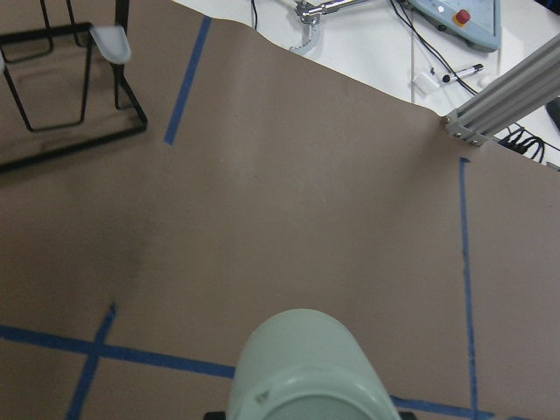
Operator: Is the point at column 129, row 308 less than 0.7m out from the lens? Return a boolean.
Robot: true
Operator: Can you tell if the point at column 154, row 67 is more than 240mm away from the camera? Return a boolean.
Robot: true
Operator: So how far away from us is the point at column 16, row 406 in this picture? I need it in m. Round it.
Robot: 0.29m
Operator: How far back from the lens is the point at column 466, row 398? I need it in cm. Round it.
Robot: 45cm
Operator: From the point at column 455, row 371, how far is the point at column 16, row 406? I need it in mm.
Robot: 422mm
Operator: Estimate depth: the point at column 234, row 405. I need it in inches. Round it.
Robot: 6in
